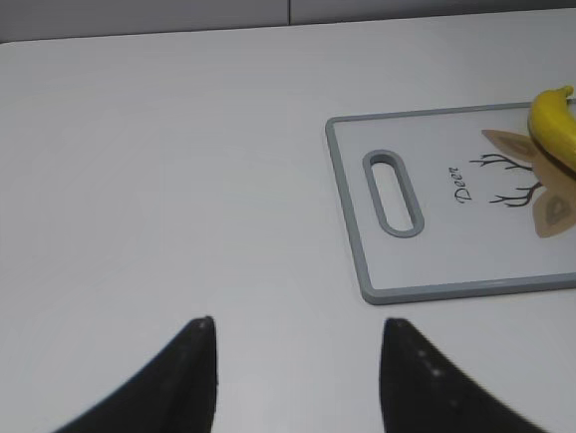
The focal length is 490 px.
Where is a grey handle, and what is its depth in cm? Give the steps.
Pixel: (377, 157)
Edges: (372, 201), (412, 187)
Size in pixels = sqrt((412 - 372)**2 + (201 - 187)**2) = 42 px
Physical size ~ 4.1 cm
Depth = focal length * physical size / size in pixels = 490 * 4.1 / 42 = 47.8 cm
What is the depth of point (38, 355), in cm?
36.3
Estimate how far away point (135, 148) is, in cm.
50.6
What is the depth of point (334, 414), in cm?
33.3
